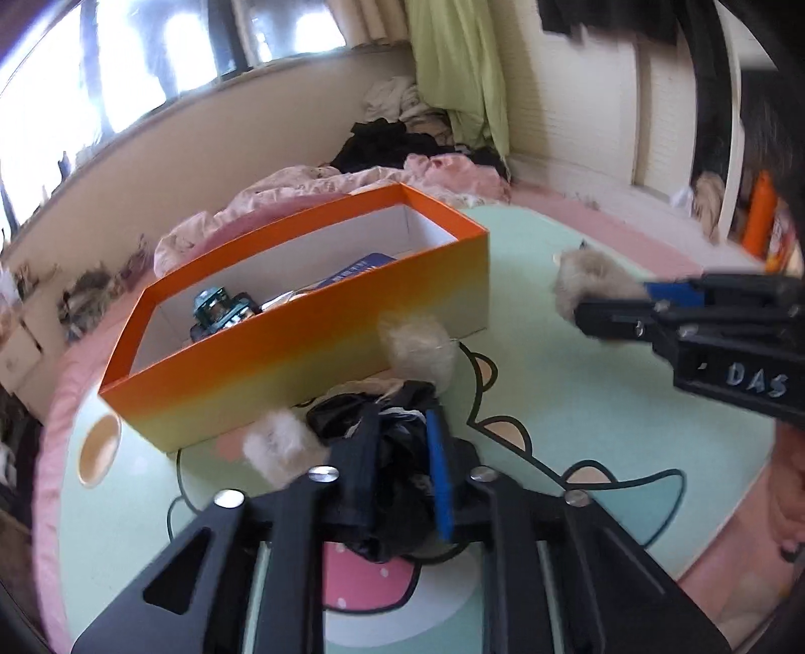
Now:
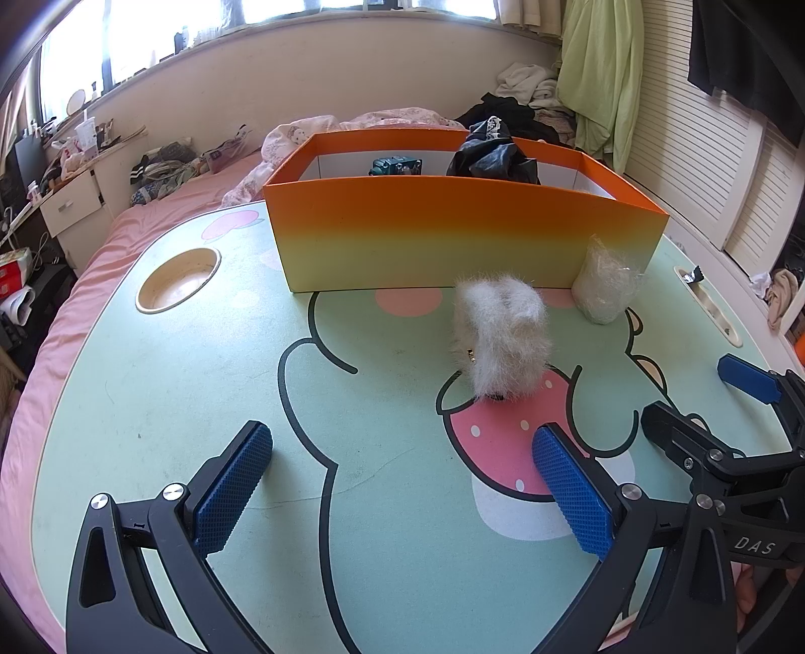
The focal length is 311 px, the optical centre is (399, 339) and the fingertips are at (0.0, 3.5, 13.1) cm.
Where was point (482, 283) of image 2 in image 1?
[251, 433]
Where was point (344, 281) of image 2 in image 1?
[196, 436]
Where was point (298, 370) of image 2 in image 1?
[178, 525]
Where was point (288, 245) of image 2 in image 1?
[141, 426]
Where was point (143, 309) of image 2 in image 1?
[85, 483]
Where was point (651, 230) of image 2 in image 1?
[471, 263]
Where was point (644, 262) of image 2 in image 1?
[480, 295]
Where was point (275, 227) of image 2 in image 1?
[125, 417]
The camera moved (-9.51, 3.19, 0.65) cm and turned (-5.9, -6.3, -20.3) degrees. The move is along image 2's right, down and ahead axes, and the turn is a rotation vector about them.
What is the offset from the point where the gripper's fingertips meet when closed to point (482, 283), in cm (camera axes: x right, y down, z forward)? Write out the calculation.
Same point in image 1: (251, 433)
Lens distortion: too large to triangulate
Depth ≈ 12.4 cm
Right of the camera = (x − centre x) × depth / focal length = (482 − 399) × 12.4 / 311 = 3.3 cm
Down from the camera = (y − centre y) × depth / focal length = (283 − 339) × 12.4 / 311 = -2.2 cm
Offset = (right, down, depth) − fingertips = (3.3, -2.2, 12.4) − (0.0, 3.5, 13.1) = (3.3, -5.7, -0.7) cm
If I closed now, would that point be between the fingertips? no
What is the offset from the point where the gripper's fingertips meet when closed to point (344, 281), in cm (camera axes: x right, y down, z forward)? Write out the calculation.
Same point in image 1: (196, 436)
Lens distortion: too large to triangulate
Depth ≈ 16.7 cm
Right of the camera = (x − centre x) × depth / focal length = (344 − 399) × 16.7 / 311 = -3.0 cm
Down from the camera = (y − centre y) × depth / focal length = (281 − 339) × 16.7 / 311 = -3.1 cm
Offset = (right, down, depth) − fingertips = (-3.0, -3.1, 16.7) − (0.0, 3.5, 13.1) = (-3.0, -6.6, 3.6) cm
If I closed now, would that point be between the fingertips? no
